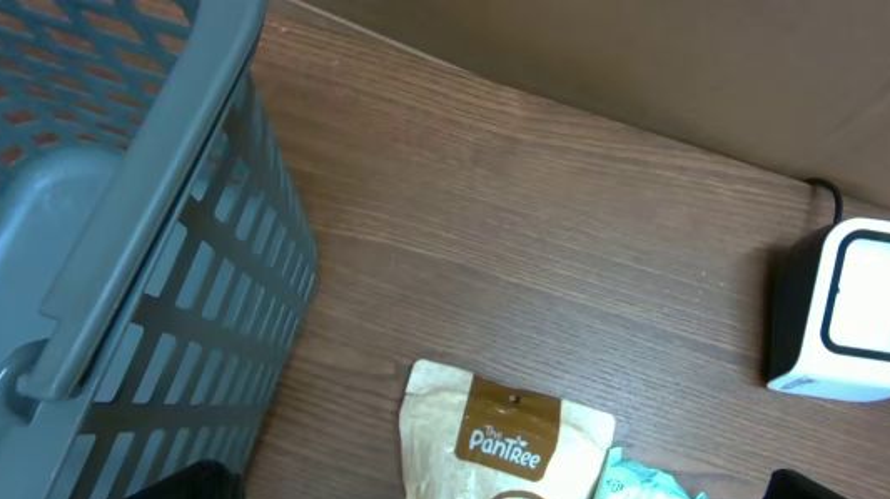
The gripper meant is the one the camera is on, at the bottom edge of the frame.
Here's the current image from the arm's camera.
Q: lateral delta fingertips to the basket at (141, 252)
(in millimetres)
A: 88 mm to the left
Q: With 28 mm more along my pointing direction, would I still be short of the basket? Answer yes or no.
A: yes
Q: Which way, up or down in its own camera frame, should the end effector shift to point directly at the basket?
A: up
